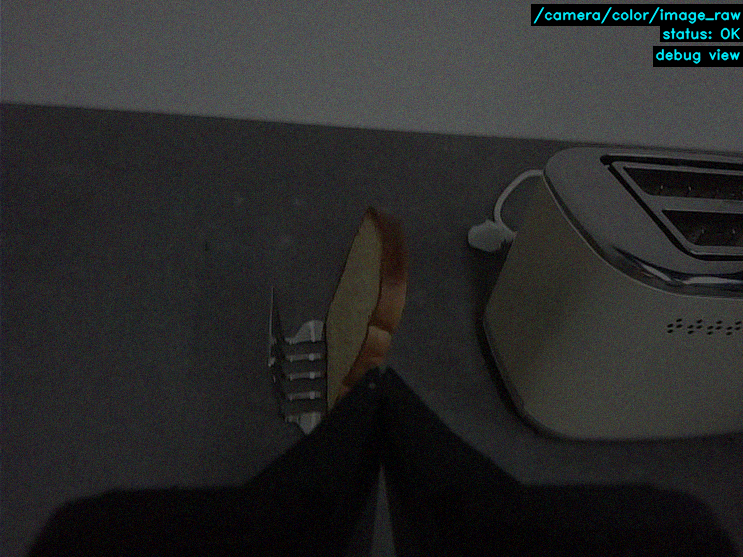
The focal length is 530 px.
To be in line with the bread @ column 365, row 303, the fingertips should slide 1.1 cm to the left.
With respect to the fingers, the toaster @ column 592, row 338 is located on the right.
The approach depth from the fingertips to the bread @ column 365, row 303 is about 21.0 cm.
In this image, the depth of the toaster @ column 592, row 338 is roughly 33.3 cm.
